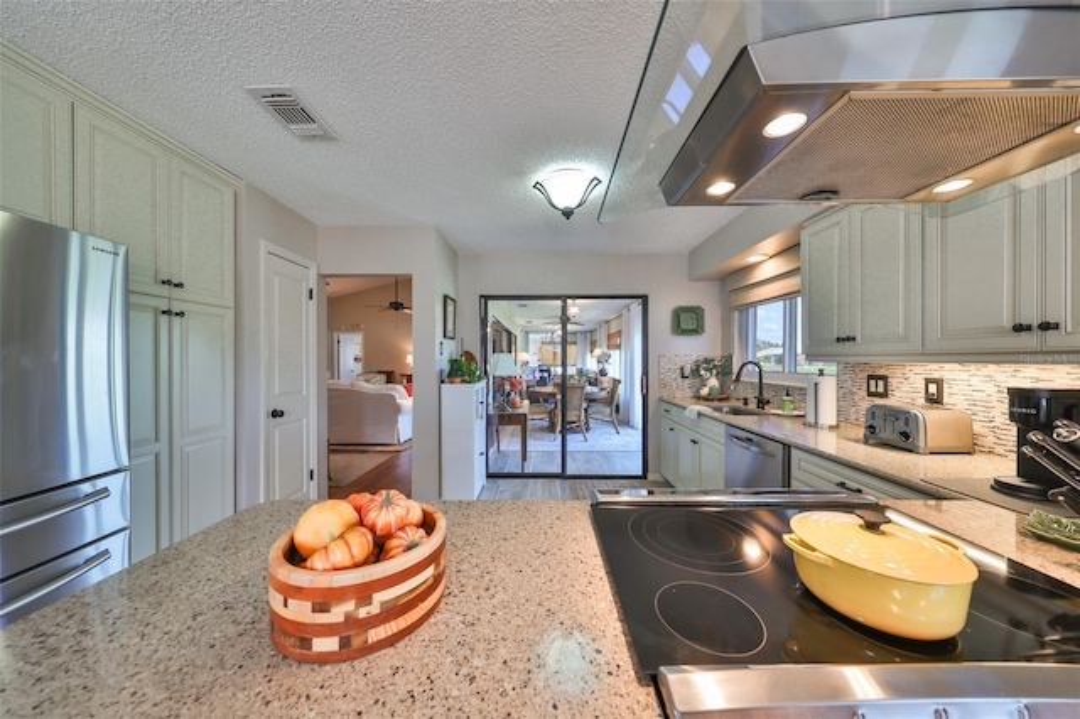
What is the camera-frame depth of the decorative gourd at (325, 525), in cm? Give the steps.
Edges: (292, 543), (351, 505)
Actual size parallel to the image plane ≈ 10.7 cm
Apparent size = sqrt((351 - 292)^2 + (543 - 505)^2) = 70 px
Focal length ≈ 380 px
Distance from the camera = focal length * actual size / apparent size = 380 * 10.7 / 70 = 58.1 cm
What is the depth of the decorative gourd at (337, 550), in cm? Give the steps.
Edges: (305, 568), (373, 535)
Actual size parallel to the image plane ≈ 10.7 cm
Apparent size = sqrt((373 - 305)^2 + (568 - 535)^2) = 76 px
Distance from the camera = focal length * actual size / apparent size = 380 * 10.7 / 76 = 53.5 cm
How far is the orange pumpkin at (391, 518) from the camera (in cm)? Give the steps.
Edges: (362, 524), (416, 502)
Actual size parallel to the image plane ≈ 10.0 cm
Apparent size = sqrt((416 - 362)^2 + (524 - 502)^2) = 58 px
Distance from the camera = focal length * actual size / apparent size = 380 * 10.0 / 58 = 65.5 cm
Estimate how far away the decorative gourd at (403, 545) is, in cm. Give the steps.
Edges: (378, 558), (427, 533)
Actual size parallel to the image plane ≈ 8.4 cm
Apparent size = sqrt((427 - 378)^2 + (558 - 533)^2) = 55 px
Distance from the camera = focal length * actual size / apparent size = 380 * 8.4 / 55 = 58.0 cm
